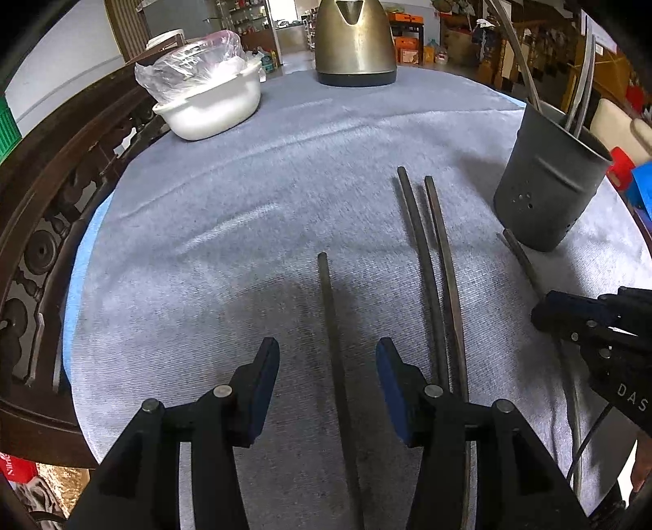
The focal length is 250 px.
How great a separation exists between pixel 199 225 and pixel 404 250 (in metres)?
0.170

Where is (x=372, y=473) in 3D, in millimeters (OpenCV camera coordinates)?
(24, 99, 98)

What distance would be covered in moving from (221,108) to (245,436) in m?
0.367

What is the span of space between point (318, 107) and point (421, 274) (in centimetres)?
30.0

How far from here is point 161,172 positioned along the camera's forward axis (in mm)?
269

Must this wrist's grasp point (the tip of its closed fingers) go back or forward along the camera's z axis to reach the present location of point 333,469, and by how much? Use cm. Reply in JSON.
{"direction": "back", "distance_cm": 2.9}

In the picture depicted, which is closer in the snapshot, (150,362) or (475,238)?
(150,362)

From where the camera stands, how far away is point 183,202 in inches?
8.68

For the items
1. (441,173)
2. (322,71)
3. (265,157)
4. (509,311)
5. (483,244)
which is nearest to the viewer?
(509,311)

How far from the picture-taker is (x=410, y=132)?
0.786 ft

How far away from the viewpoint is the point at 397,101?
0.970ft

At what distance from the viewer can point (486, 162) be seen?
8.07 inches

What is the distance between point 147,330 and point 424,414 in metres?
0.186

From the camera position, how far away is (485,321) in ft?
0.423

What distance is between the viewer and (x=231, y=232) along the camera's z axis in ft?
0.610

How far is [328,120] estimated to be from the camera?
0.271m

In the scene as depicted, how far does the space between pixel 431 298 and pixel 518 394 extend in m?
0.084

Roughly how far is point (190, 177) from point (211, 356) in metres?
0.216

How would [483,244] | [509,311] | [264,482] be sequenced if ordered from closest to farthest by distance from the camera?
[264,482], [509,311], [483,244]

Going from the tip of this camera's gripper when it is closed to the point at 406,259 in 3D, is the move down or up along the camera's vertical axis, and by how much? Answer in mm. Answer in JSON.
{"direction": "up", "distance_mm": 48}

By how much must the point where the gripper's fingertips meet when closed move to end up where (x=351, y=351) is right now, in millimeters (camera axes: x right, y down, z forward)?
(14, 4, 2)

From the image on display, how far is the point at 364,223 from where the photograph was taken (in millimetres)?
176

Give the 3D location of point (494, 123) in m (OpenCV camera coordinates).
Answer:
(0.254, -0.236, 0.257)

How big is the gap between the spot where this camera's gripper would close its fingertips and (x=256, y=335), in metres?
0.042

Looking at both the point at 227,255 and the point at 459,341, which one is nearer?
the point at 459,341

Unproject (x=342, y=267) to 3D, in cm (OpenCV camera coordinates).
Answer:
(1.0, -0.8, 15.8)

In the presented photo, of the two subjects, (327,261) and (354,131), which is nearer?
(327,261)
